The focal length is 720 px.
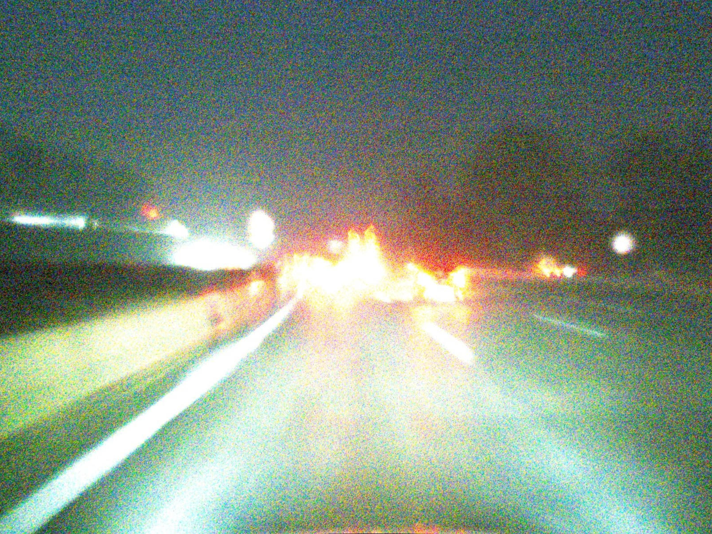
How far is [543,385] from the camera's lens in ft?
30.4

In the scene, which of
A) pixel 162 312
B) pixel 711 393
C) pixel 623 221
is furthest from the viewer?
pixel 623 221

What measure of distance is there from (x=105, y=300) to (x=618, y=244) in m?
29.2

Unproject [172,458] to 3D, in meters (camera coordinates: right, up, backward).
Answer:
(-1.47, -1.47, -5.83)

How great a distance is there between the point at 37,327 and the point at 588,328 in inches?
510

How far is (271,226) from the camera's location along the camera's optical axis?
1442 inches

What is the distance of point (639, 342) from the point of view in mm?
14149

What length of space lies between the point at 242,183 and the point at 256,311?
20.3 feet

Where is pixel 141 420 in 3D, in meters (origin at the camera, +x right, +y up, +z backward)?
(-2.09, -1.43, -7.07)

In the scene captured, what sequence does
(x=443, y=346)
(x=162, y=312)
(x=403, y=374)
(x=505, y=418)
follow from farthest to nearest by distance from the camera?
(x=443, y=346), (x=162, y=312), (x=403, y=374), (x=505, y=418)

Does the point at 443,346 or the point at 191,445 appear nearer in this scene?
the point at 191,445

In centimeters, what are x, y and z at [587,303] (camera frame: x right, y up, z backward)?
(1162, -174, -3576)

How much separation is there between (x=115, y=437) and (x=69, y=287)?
543 cm

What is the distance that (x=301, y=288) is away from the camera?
112 feet

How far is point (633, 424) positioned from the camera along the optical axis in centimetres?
699

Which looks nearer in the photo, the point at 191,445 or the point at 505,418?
the point at 191,445

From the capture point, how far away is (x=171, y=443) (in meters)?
6.31

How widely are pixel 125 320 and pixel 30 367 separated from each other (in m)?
3.12

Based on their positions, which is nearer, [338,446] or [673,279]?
[338,446]

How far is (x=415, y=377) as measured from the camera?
9.89m

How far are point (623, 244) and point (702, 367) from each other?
85.2 feet

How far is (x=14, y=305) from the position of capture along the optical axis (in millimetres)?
8707

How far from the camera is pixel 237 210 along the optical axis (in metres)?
36.4
